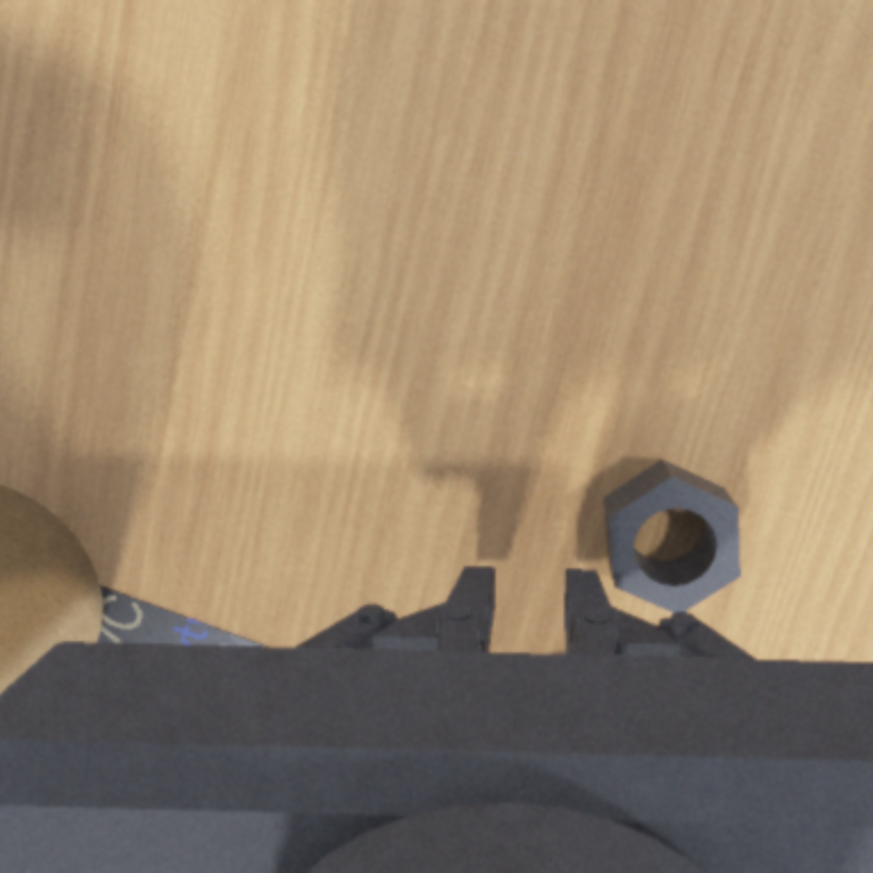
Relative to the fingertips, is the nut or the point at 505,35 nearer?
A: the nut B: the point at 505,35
A
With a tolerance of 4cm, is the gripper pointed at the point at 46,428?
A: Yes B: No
B
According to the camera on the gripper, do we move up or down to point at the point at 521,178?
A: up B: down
A
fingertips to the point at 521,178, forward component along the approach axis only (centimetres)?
1.2cm
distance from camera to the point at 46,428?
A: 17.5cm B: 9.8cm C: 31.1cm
A
